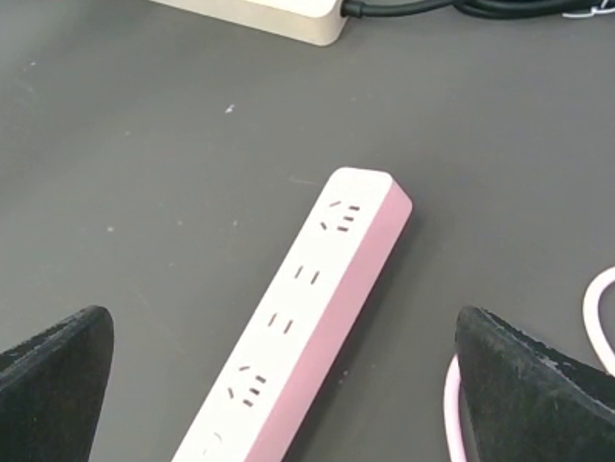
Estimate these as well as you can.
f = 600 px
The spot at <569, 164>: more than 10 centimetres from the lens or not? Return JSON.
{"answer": true}
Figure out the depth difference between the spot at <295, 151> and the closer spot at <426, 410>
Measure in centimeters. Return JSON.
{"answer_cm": 6.1}
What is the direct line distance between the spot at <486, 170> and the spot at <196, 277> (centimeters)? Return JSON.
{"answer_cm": 18.0}
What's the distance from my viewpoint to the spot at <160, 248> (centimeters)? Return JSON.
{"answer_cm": 36.3}
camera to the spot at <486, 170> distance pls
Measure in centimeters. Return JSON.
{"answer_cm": 34.8}
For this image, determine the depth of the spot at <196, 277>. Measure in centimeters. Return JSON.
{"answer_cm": 35.3}
